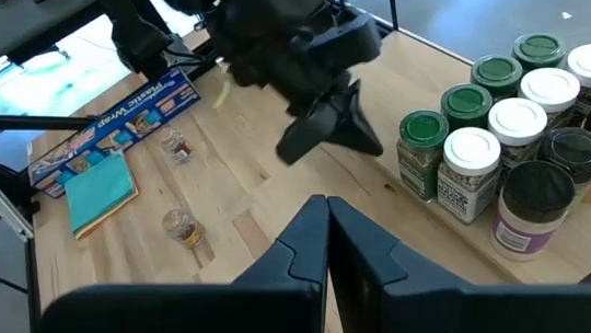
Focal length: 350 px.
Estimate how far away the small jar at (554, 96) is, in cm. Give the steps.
Physical span ≈ 5.5 cm
Edge pixels: (534, 70), (571, 116)
Span in the image = √((571 - 534)² + (116 - 70)²) = 59 px
Depth = focal length × physical span / span in the image = 350 × 5.5 / 59 = 32.6 cm
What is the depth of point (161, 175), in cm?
63.4
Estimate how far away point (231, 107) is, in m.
0.679
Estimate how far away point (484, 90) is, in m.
0.335
